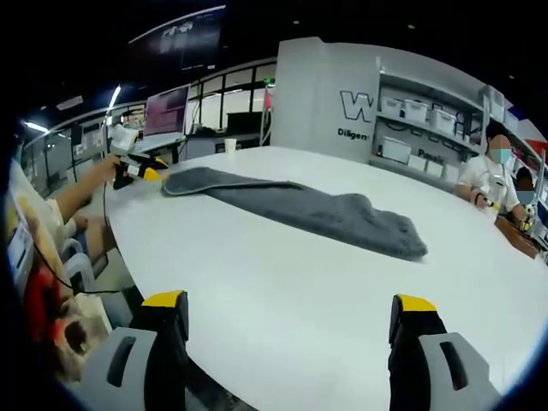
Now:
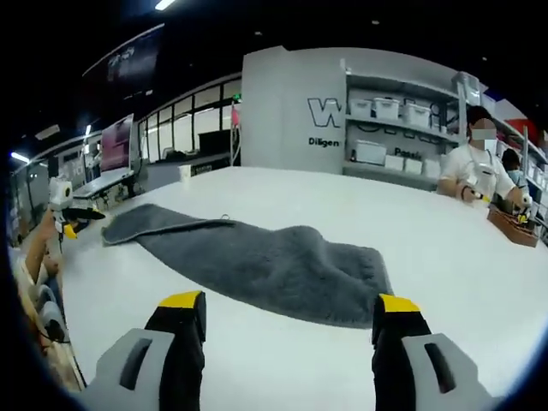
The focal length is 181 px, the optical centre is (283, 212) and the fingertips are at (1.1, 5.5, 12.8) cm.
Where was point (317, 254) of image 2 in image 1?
[371, 213]
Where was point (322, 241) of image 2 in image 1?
[372, 207]
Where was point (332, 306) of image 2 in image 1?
[387, 244]
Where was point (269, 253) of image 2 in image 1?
[335, 208]
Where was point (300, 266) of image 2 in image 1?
[360, 219]
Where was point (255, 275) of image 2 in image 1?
[330, 220]
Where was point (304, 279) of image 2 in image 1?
[365, 226]
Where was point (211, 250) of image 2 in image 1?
[288, 202]
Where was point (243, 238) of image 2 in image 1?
[312, 196]
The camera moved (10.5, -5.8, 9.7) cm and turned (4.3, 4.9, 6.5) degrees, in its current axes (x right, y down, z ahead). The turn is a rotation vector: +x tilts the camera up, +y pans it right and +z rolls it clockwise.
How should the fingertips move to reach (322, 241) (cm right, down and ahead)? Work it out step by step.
Same point in image 1: (372, 207)
Lens distortion: too large to triangulate
Depth by eye ≈ 31.3 cm
Right of the camera = (x - centre x) * depth / focal length = (322 - 283) * 31.3 / 181 = 6.7 cm
Down from the camera = (y - centre y) * depth / focal length = (241 - 212) * 31.3 / 181 = 5.0 cm
Offset = (right, down, depth) - fingertips = (6.7, 5.0, 31.3) - (1.1, 5.5, 12.8) = (5.6, -0.5, 18.5) cm
Is that point where the fingertips would close? no
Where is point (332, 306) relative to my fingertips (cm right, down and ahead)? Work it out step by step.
Same point in image 1: (387, 244)
Lens distortion: too large to triangulate
Depth by eye ≈ 19.5 cm
Right of the camera ≈ 6.0 cm
Down from the camera ≈ 11.5 cm
Offset = (right, down, depth) - fingertips = (6.0, 11.5, 19.5) - (1.1, 5.5, 12.8) = (4.9, 6.0, 6.7) cm
Is that point where the fingertips would close? no
